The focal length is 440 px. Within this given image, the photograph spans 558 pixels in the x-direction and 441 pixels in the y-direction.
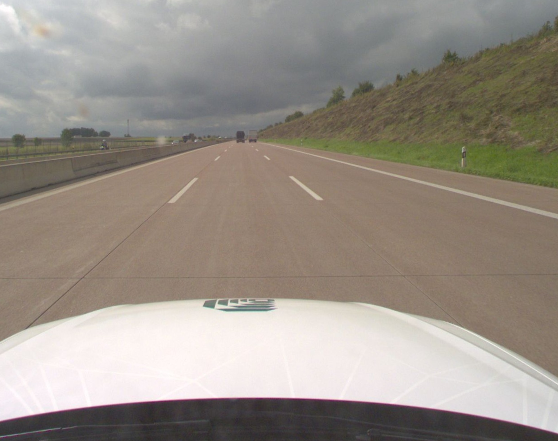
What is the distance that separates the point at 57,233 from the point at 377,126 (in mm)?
45369

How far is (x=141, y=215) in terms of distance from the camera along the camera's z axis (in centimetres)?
841

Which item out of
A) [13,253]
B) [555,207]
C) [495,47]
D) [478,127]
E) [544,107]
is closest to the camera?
[13,253]

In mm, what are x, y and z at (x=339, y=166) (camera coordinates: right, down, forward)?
(2800, -2661, 21454)

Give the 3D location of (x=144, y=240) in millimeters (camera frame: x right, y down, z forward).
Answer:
(-2024, 276, 6464)

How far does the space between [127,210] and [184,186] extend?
14.4 feet

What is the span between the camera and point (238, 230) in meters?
7.26

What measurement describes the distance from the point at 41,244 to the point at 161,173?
12.4 metres

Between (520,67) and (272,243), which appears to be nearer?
(272,243)

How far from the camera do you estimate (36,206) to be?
375 inches

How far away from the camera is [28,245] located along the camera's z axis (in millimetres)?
6146

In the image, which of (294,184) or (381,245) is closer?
(381,245)

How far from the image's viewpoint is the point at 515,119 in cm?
2561

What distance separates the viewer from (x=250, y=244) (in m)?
6.31

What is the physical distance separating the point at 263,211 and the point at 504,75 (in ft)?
111

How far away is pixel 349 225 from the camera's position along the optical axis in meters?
7.60

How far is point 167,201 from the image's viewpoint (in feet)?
33.5

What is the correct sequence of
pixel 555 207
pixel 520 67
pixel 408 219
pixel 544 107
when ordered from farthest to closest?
1. pixel 520 67
2. pixel 544 107
3. pixel 555 207
4. pixel 408 219

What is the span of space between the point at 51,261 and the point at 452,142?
28.2 m

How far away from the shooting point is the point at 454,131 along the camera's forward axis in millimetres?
31235

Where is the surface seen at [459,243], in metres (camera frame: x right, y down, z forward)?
(2.45, 0.25, 6.52)

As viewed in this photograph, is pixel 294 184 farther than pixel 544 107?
No

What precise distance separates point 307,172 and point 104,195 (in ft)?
28.9
